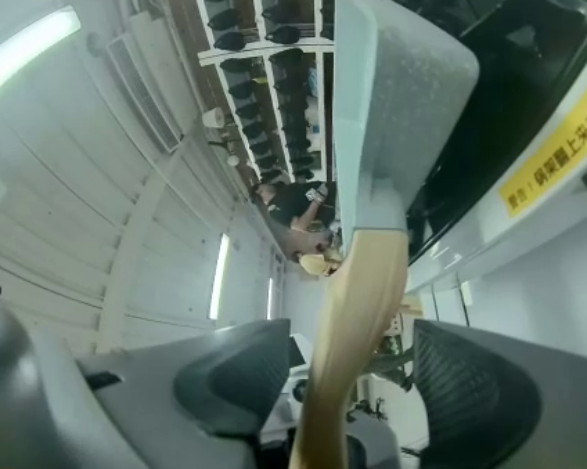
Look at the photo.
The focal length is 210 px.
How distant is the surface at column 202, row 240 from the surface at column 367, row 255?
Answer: roughly 326.2 centimeters
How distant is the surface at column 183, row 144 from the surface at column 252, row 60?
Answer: roughly 126.8 centimeters
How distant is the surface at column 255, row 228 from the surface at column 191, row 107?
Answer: roughly 289.2 centimeters
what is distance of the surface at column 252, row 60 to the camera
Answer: roughly 135.6 centimeters
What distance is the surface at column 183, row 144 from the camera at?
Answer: roughly 219.7 centimeters
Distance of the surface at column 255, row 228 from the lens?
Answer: roughly 470.0 centimeters
